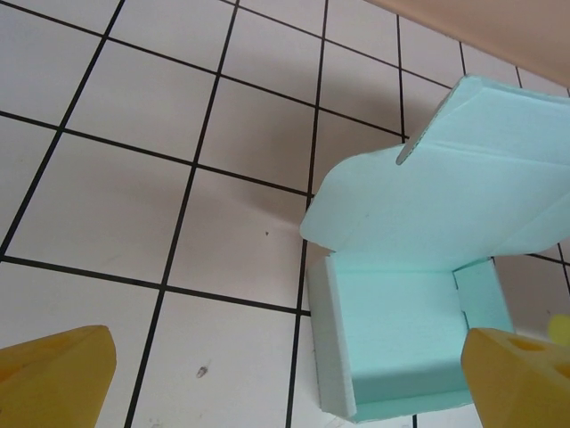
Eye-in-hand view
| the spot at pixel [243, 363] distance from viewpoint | 23.9 cm. |
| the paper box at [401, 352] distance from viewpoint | 27.8 cm. |
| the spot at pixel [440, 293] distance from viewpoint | 31.2 cm. |
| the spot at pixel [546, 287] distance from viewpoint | 35.8 cm. |
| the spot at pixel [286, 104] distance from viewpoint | 33.8 cm. |
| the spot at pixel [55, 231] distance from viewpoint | 23.2 cm. |
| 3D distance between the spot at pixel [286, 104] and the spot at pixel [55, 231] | 22.1 cm. |
